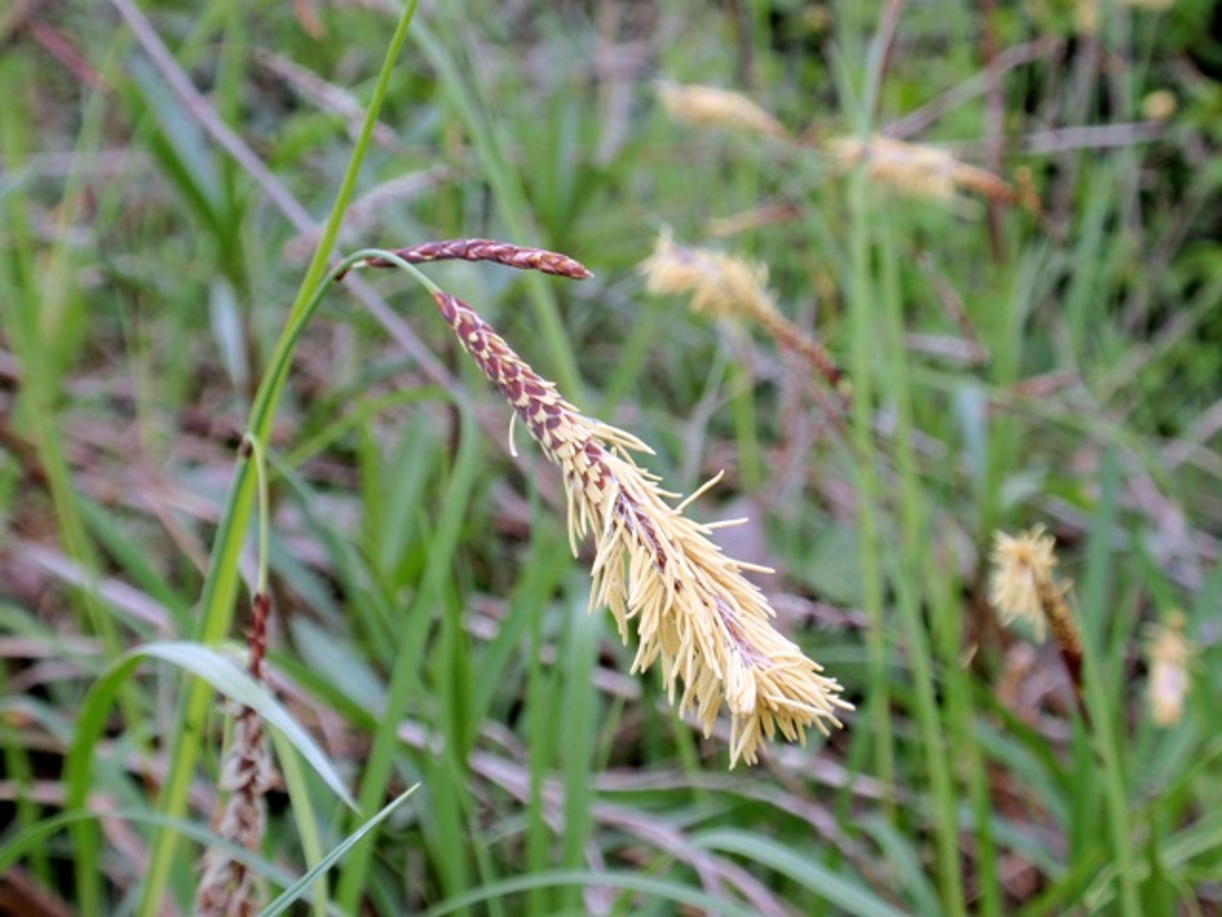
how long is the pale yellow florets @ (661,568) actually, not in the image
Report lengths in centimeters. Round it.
4
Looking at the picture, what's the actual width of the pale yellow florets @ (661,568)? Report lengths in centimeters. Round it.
1
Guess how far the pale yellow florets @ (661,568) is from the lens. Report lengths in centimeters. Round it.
13
